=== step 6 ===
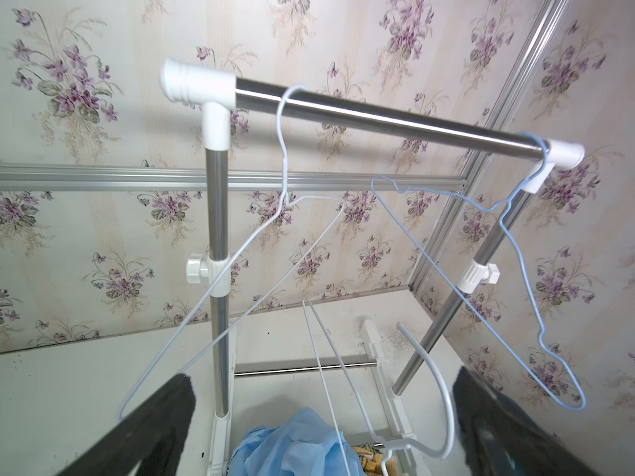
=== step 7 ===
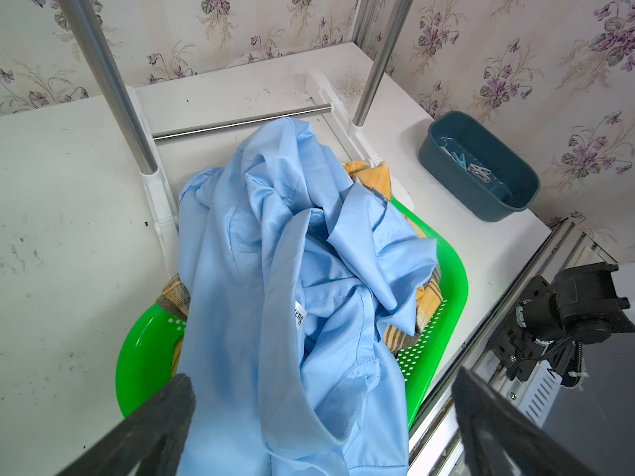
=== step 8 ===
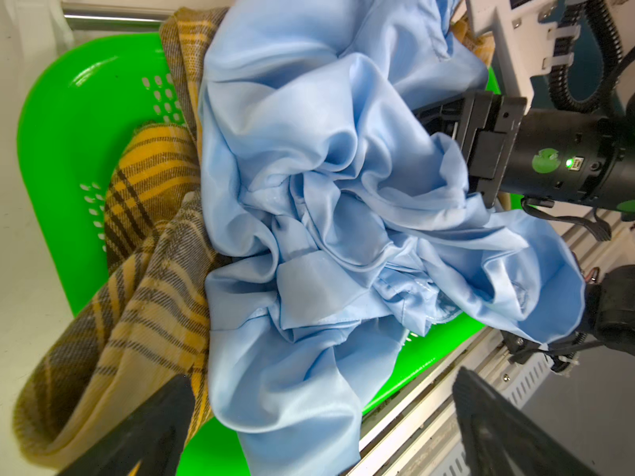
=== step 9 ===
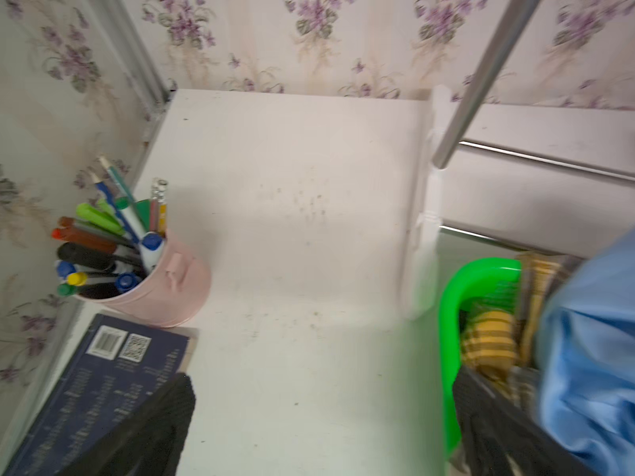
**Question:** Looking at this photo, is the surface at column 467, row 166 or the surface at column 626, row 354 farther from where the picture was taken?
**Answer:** The surface at column 467, row 166

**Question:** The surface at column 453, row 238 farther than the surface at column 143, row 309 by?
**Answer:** ~112 mm

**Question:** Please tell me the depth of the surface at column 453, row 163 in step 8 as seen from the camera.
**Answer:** ~145 mm

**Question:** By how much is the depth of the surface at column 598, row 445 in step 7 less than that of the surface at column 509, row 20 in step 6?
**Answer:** 190 mm

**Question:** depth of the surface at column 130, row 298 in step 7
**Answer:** ~357 mm

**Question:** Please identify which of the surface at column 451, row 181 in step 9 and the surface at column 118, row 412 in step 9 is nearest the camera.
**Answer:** The surface at column 118, row 412 in step 9

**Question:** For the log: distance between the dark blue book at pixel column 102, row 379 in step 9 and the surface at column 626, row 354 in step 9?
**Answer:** ~466 mm

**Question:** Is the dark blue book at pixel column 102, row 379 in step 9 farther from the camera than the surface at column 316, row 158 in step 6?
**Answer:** No

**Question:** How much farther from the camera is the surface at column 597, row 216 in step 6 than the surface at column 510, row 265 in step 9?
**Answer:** 274 mm

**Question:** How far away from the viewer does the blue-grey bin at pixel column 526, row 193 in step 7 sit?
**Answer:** ~558 mm

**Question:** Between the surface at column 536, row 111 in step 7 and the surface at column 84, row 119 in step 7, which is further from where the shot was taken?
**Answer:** The surface at column 536, row 111 in step 7

